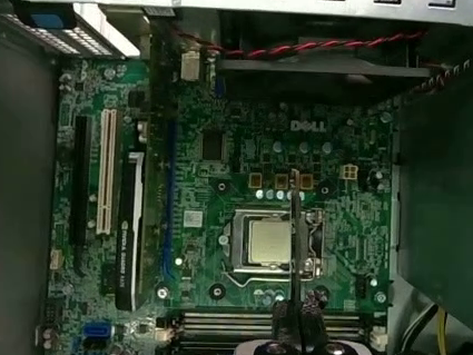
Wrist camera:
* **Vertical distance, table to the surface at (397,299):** 0 mm.
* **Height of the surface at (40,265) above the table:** 21 mm.
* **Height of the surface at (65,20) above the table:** 138 mm.
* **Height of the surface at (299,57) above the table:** 154 mm.
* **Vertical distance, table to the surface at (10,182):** 69 mm.
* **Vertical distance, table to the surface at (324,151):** 16 mm.
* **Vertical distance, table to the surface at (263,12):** 166 mm.
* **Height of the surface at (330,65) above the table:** 154 mm.
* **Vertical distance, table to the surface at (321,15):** 166 mm.
